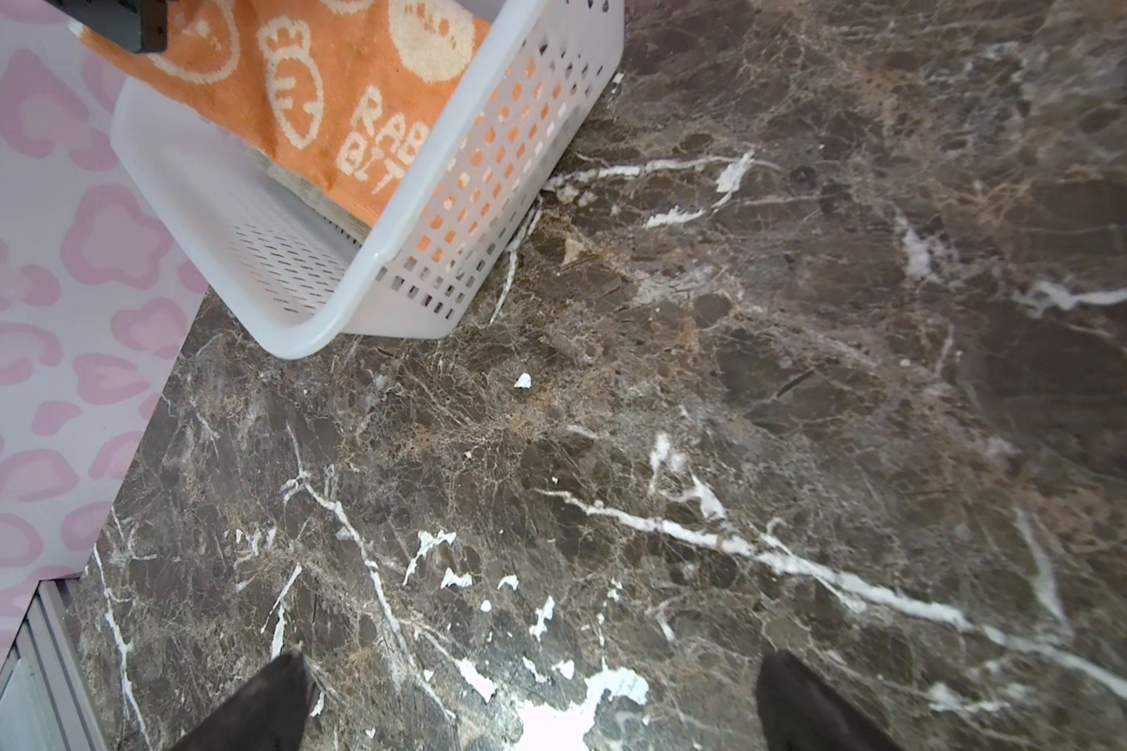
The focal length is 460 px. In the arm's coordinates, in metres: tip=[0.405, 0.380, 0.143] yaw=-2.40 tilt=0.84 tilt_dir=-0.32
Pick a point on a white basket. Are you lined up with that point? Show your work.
White basket: at (443, 236)
Going straight down, the gripper lands at: (665, 601)
Error right in the image ≈ -0.070 m
Error up in the image ≈ 0.148 m
Image right, in the arm's axes = (cos(yaw), sin(yaw)) = (cos(-2.40), sin(-2.40)) = (-0.737, -0.675)
Image up, in the arm's axes = (-sin(yaw), cos(yaw)) = (0.675, -0.737)
Move = error right * image right + error up * image up = -0.070 * (-0.737, -0.675) + 0.148 * (0.675, -0.737) = (0.151, -0.062) m
Goal = tip + move = (0.405, 0.380) + (0.151, -0.062) = (0.556, 0.318) m
Length of the move = sqrt(0.151^2 + (-0.062)^2) = 0.163 m
Lined up (within 0.02 m)? 0.163 >= 0.02, so no
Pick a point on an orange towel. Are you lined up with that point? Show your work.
Orange towel: at (328, 81)
Going straight down, the gripper lands at: (665, 601)
Error right in the image ≈ -0.148 m
Error up in the image ≈ 0.259 m
Image right, in the arm's axes = (cos(yaw), sin(yaw)) = (cos(-2.40), sin(-2.40)) = (-0.737, -0.675)
Image up, in the arm's axes = (-sin(yaw), cos(yaw)) = (0.675, -0.737)
Move = error right * image right + error up * image up = -0.148 * (-0.737, -0.675) + 0.259 * (0.675, -0.737) = (0.284, -0.091) m
Goal = tip + move = (0.405, 0.380) + (0.284, -0.091) = (0.689, 0.289) m
Length of the move = sqrt(0.284^2 + (-0.091)^2) = 0.298 m
Lined up (within 0.02 m)? 0.298 >= 0.02, so no
